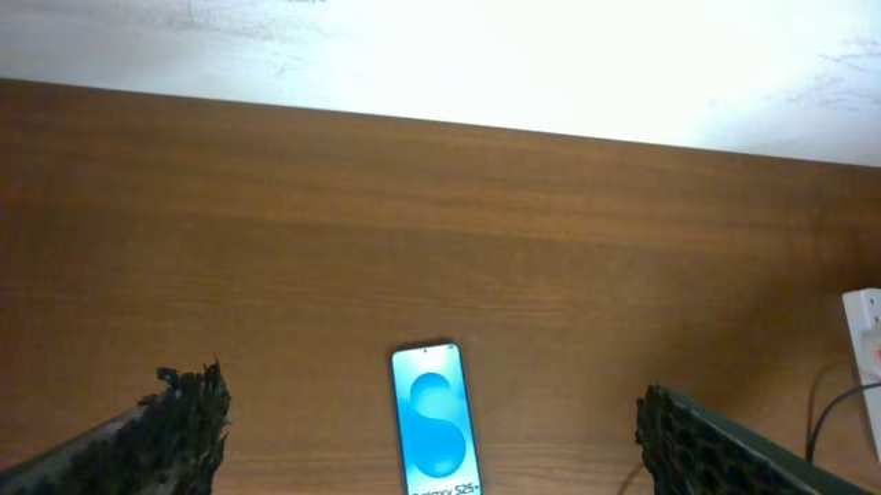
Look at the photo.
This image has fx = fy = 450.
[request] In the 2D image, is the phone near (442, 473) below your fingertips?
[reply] yes
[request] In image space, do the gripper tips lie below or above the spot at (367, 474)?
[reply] above
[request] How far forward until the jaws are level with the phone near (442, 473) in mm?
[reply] 230
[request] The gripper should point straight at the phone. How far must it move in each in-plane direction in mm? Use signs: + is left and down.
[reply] -1, +326
